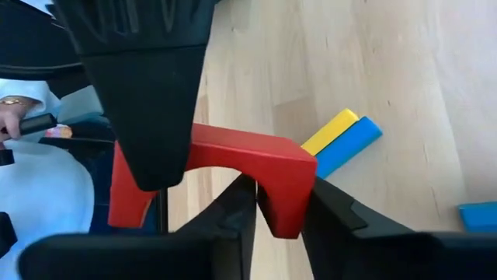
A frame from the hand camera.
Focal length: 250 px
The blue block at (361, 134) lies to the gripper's right.
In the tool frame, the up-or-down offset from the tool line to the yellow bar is 0.2 centimetres up.
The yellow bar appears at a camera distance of 19.5 centimetres.
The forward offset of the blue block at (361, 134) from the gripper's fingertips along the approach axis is 8.0 centimetres.
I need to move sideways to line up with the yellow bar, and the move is 6.6 centimetres right.
